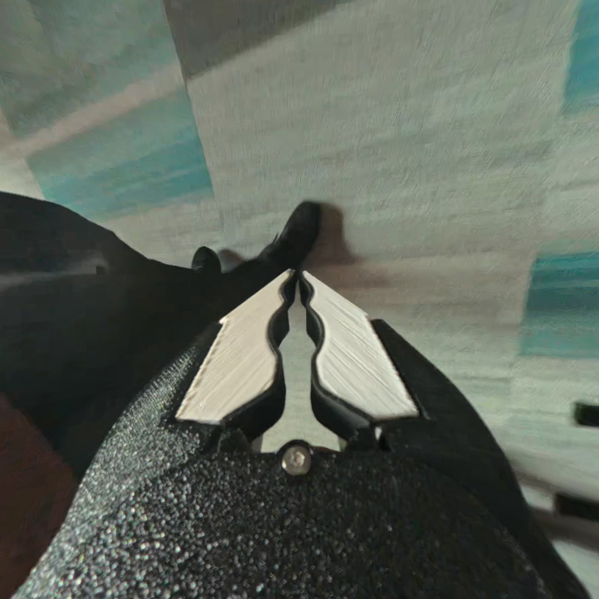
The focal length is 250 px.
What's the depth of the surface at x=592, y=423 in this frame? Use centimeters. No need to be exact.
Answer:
~76 cm
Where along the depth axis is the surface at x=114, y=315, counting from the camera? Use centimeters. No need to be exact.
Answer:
~30 cm
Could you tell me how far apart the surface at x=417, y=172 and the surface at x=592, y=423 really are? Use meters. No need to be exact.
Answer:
~0.91 m
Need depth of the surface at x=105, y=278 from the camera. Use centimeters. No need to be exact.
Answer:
~32 cm
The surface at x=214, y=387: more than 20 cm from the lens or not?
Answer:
nope
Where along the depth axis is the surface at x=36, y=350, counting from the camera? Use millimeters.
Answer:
~228 mm
